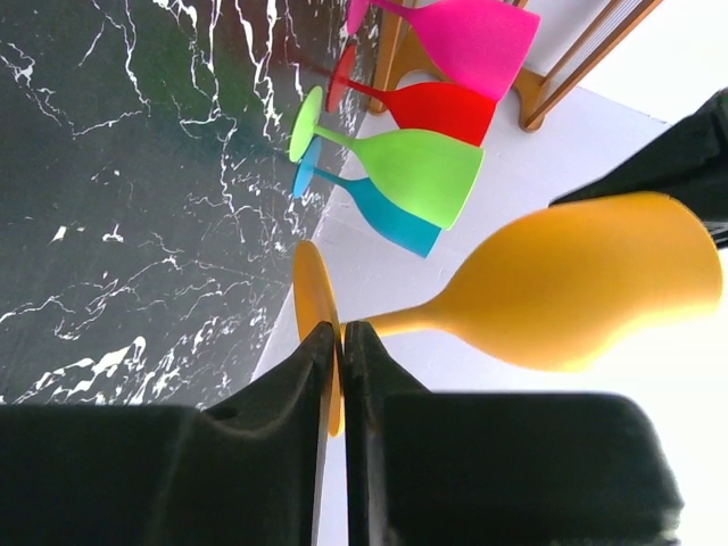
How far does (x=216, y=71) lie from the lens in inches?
8.93

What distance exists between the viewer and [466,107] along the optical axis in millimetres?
452

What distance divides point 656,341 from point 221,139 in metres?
0.245

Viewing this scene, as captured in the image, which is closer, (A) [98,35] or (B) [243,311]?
(A) [98,35]

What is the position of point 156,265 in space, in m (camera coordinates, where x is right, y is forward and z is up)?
(-0.117, 0.250, 0.007)

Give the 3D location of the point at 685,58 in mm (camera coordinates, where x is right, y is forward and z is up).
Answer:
(488, 674, 333)

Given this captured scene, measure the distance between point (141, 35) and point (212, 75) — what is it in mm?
62

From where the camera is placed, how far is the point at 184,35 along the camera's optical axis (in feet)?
0.619

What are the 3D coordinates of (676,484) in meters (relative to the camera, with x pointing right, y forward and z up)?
(0.022, 0.031, -0.015)

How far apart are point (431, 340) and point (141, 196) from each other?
65.1 centimetres

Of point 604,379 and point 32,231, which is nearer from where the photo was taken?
point 32,231

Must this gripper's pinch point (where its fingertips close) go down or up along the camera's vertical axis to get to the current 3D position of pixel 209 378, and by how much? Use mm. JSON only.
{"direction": "down", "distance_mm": 90}

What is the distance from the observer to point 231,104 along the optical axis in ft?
0.850

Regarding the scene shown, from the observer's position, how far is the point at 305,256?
0.167 meters

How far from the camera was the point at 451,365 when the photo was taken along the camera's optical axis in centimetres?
80.1

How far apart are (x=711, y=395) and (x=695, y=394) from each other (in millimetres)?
28

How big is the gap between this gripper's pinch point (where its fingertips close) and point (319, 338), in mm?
23

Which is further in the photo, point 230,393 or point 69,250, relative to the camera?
point 69,250

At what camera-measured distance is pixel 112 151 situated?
175mm

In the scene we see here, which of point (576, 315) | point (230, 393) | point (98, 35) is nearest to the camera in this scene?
point (230, 393)

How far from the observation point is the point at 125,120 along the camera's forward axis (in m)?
0.175

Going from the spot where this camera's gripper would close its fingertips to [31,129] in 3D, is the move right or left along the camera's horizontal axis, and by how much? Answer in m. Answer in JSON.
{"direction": "left", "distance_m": 0.094}

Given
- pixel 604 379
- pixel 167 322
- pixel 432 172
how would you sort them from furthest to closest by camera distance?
pixel 604 379
pixel 432 172
pixel 167 322

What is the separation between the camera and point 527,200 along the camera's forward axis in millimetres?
815

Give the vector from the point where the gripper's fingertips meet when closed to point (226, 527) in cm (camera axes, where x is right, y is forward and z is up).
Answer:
(-0.7, -10.2, -1.0)

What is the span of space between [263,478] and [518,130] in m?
0.865
